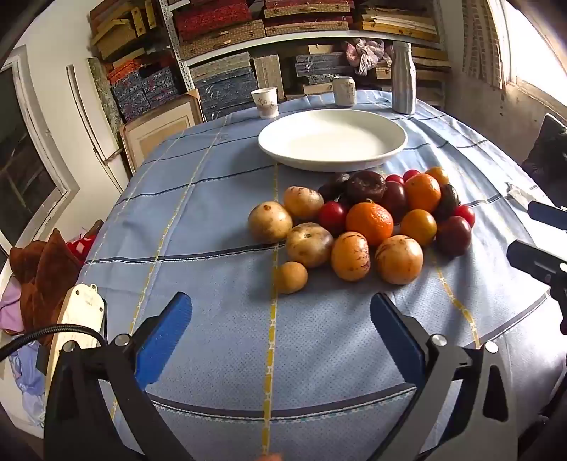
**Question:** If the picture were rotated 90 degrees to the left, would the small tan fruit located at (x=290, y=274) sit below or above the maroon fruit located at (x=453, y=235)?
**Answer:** Below.

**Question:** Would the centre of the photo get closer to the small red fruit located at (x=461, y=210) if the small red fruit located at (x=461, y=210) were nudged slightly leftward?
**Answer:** Yes.

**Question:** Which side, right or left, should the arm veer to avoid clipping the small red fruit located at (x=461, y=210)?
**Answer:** Left.

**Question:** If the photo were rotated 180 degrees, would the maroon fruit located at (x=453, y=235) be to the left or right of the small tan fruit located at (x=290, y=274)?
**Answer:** Left.

